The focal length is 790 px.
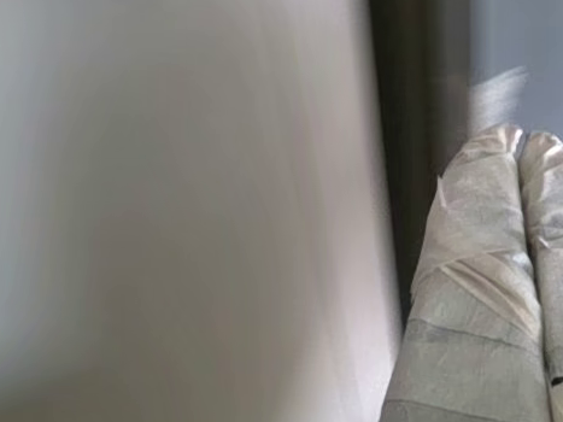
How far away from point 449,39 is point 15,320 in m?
0.316

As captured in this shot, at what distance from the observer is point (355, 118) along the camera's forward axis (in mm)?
591

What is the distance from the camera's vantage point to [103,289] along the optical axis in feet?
1.729

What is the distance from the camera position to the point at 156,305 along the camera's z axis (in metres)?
0.564

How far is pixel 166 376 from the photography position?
24.18 inches

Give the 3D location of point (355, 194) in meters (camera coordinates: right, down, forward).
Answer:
(0.059, -0.014, 0.640)

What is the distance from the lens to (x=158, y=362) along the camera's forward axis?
598 mm

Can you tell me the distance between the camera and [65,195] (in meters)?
0.471

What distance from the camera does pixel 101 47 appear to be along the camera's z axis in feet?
1.425

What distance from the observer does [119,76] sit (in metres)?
0.449

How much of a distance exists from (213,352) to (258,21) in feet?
0.879

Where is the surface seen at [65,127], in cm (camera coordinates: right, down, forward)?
(-11.0, -4.5, 44.7)

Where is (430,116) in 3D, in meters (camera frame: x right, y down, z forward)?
(0.113, -0.073, 0.593)

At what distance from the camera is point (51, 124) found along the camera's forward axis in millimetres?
442
